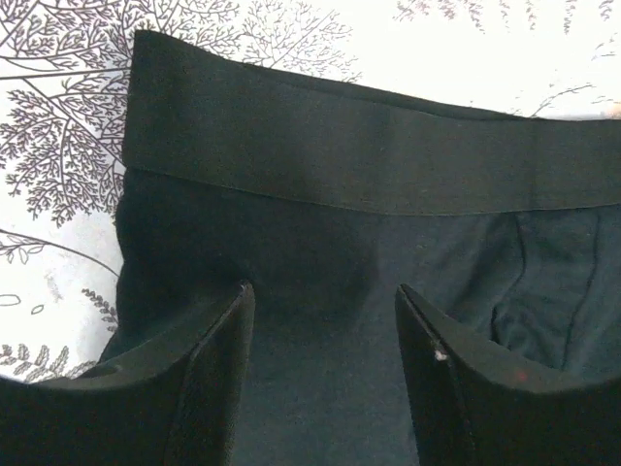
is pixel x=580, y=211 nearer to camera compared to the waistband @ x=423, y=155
No.
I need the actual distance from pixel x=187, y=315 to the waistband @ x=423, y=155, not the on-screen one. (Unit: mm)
Looks like 107 millimetres.
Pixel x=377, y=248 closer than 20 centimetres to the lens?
Yes.
